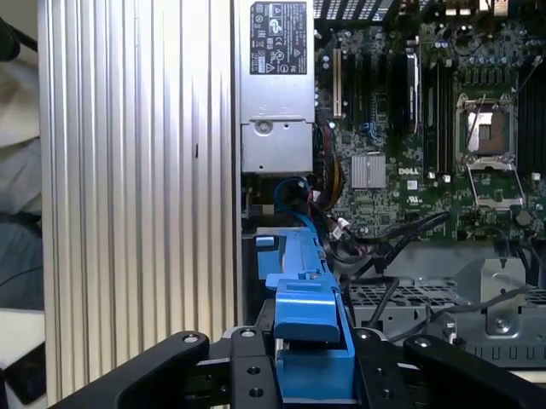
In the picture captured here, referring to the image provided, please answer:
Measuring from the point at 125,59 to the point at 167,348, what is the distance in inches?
18.35

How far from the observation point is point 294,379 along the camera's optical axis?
10.3 cm

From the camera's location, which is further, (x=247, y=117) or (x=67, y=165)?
(x=67, y=165)

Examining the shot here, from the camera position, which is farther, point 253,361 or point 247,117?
point 247,117

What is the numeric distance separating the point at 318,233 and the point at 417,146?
0.634 feet

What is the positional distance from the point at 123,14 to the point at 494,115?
1.690 ft

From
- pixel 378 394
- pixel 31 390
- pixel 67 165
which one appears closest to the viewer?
pixel 378 394

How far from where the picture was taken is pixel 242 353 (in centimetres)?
9.7

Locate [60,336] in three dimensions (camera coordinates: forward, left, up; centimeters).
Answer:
(47.0, 30.0, -18.2)

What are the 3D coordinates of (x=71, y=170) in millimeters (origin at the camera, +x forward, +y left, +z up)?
(462, 280, 52)

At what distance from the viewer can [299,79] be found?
0.969 feet

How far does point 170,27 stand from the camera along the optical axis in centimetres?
45.8

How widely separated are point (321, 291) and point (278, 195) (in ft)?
0.860

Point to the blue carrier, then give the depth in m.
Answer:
[305,328], 0.103 m

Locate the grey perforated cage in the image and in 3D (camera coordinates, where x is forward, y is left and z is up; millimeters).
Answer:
[444,298], at (398, -204, -108)

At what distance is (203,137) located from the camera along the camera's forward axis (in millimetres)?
461

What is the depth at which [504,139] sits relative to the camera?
0.438m

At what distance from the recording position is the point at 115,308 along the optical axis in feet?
1.538

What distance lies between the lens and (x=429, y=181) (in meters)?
0.443
